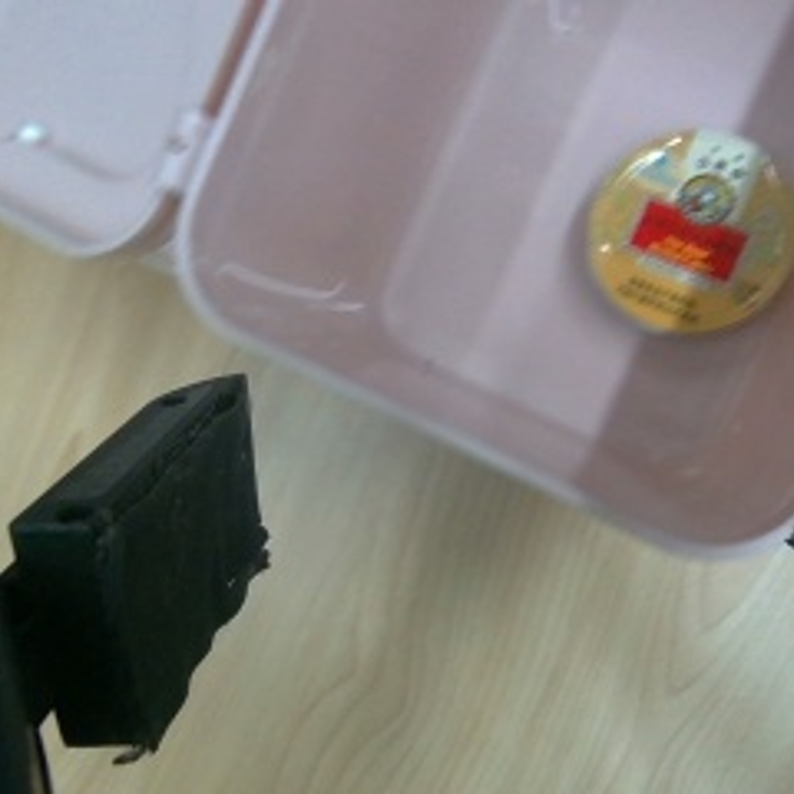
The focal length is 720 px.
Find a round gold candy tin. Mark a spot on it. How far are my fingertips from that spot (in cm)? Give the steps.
Where the fingertips would meet: pixel (527, 445), depth ≈ 11.4 cm
Round gold candy tin: pixel (696, 220), depth ≈ 26.0 cm
Ahead = object depth − fingertip depth = 26.0 − 11.4 = 14.6 cm
Right of the fingertips ≈ 7.4 cm
Down from the fingertips ≈ -7.2 cm
Straight-line distance = √(ahead² + right² + down²) = √(14.6² + 7.4² + (-7.2)²) = 17.9 cm
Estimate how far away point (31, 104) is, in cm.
21.6
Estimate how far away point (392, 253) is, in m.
0.283
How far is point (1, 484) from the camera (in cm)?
33.3
